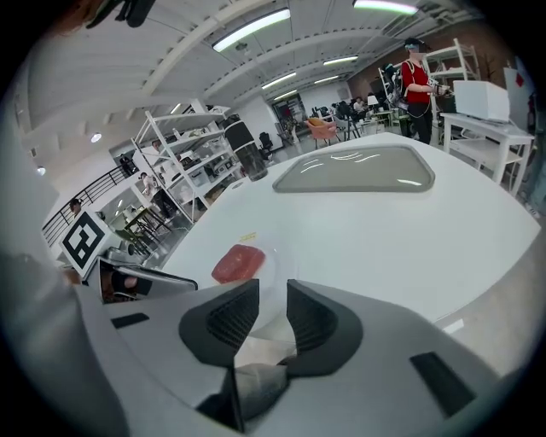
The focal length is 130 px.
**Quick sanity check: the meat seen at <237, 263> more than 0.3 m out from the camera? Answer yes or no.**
no

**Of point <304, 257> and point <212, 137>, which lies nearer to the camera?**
point <304, 257>

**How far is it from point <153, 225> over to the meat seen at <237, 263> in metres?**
4.955

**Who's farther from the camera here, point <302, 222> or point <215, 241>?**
point <215, 241>

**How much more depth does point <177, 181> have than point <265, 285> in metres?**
1.460

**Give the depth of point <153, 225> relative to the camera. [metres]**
3.343

